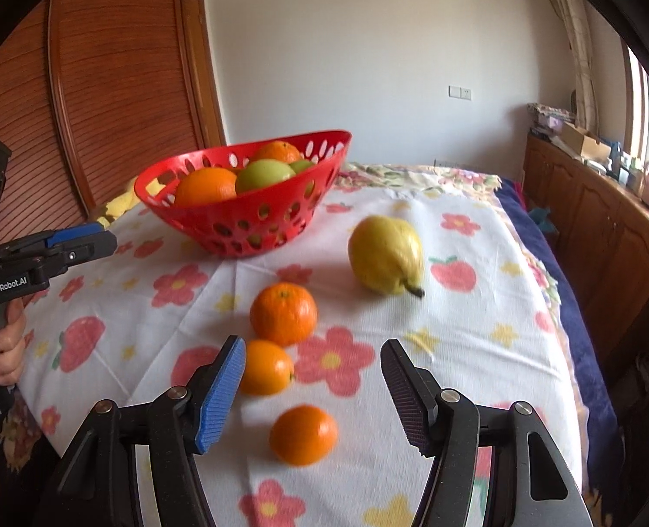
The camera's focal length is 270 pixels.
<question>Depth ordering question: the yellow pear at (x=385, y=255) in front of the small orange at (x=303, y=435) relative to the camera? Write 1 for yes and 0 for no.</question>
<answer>0</answer>
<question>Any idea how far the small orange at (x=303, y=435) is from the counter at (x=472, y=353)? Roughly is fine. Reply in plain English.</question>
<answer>Estimated: 129 millimetres.</answer>
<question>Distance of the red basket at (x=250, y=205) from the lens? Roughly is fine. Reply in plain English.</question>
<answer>About 192 millimetres from the camera.</answer>
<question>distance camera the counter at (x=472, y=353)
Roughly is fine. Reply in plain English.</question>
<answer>It's roughly 162 millimetres from the lens.</answer>
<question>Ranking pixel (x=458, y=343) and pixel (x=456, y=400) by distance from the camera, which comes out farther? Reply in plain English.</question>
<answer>Farther: pixel (x=458, y=343)</answer>
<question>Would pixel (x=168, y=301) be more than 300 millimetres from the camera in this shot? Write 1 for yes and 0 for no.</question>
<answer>0</answer>
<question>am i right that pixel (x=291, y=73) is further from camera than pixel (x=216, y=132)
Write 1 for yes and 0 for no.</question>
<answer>0</answer>
